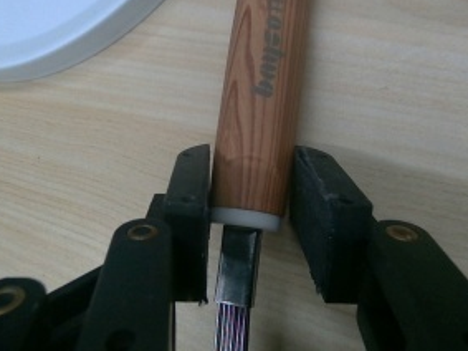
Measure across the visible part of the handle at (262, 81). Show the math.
Physical size ≈ 1.9 cm
Endpoints: (225, 77), (300, 86)
Apparent size = √((300 - 225)² + (86 - 77)²) = 76 px
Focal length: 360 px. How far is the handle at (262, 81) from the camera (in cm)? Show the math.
Distance = focal length × physical size / apparent size = 360 × 1.9 / 76 = 9.0 cm
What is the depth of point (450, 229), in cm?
9.8
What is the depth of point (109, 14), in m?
0.137
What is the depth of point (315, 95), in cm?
11.7
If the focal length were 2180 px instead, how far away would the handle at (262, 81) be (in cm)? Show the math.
Distance = focal length × physical size / apparent size = 2180 × 1.9 / 76 = 54.5 cm
